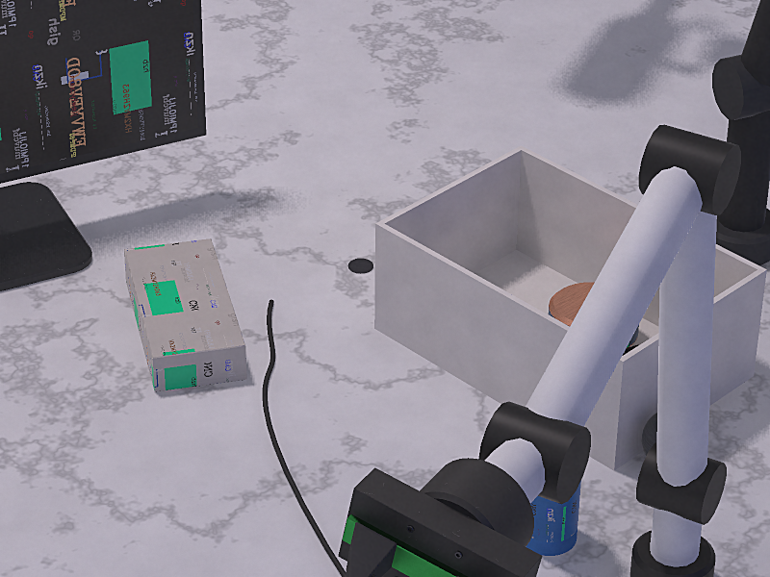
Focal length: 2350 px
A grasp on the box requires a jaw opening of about 0.3 ft.
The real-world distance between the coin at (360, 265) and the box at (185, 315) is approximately 0.7 ft.
